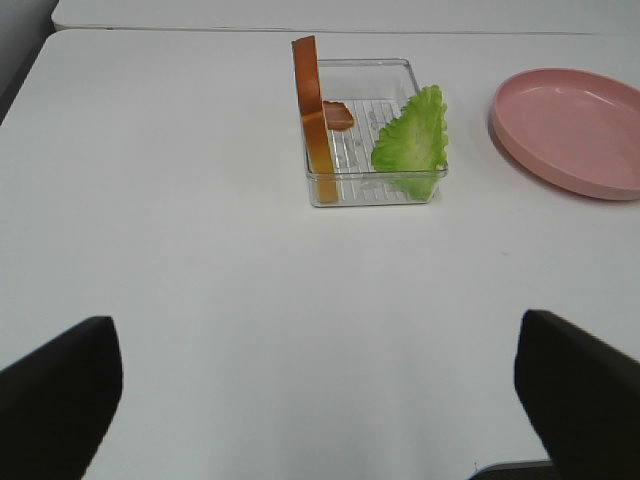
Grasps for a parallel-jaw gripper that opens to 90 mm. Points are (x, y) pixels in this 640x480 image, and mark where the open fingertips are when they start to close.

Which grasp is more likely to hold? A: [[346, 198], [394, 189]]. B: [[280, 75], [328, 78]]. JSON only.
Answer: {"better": "B", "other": "too_narrow"}

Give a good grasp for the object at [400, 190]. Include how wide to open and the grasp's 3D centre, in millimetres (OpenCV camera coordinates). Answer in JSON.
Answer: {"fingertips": [[287, 91], [327, 91]], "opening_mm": 36, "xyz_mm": [-9, -114, 442]}

